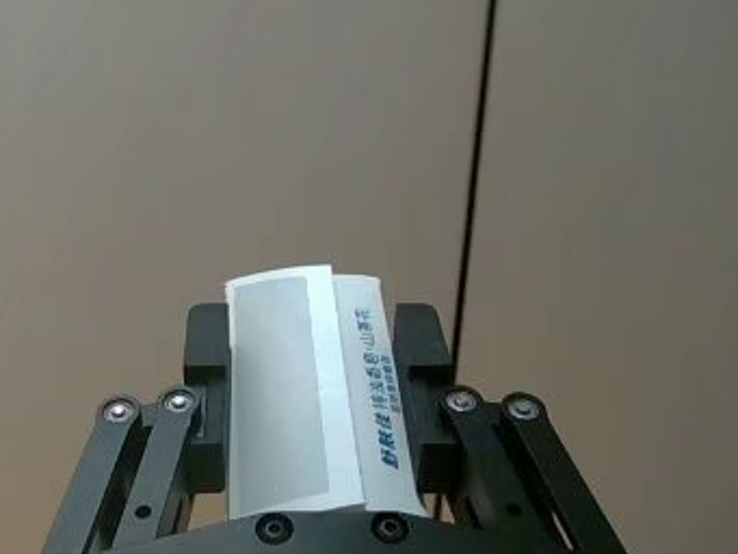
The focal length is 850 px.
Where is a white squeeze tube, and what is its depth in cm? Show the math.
Pixel: (319, 442)
Endpoints: (232, 393), (396, 389)
Span in the image = √((396 − 232)² + (393 − 389)²) = 164 px
True span ≈ 3.1 cm
Depth = focal length × true span ÷ span in the image = 850 × 3.1 ÷ 164 = 16.1 cm
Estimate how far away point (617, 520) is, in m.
0.388
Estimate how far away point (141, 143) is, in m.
0.324
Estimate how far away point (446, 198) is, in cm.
34.6
